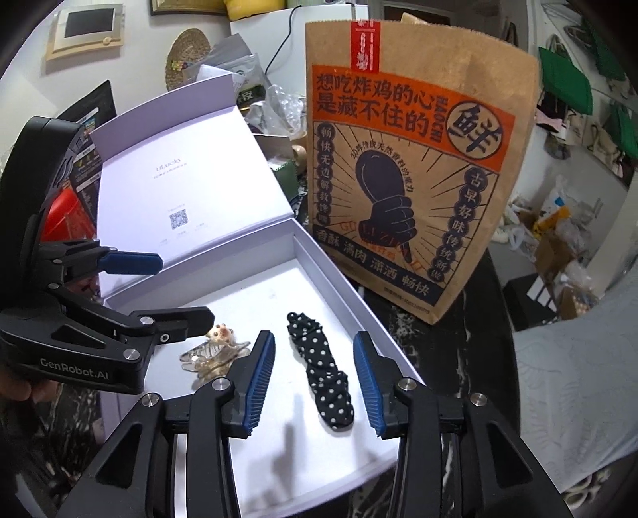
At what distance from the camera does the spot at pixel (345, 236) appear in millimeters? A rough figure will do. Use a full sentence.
In camera coordinates, the spot at pixel (345, 236) has a depth of 221 millimetres.

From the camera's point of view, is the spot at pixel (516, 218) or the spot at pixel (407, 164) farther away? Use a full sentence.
Ranking the spot at pixel (407, 164) and the spot at pixel (516, 218) by depth, the farther comes out as the spot at pixel (516, 218).

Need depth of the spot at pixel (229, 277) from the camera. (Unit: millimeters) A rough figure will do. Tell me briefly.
The spot at pixel (229, 277) sits 248 millimetres from the camera.

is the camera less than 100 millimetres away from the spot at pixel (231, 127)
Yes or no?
no

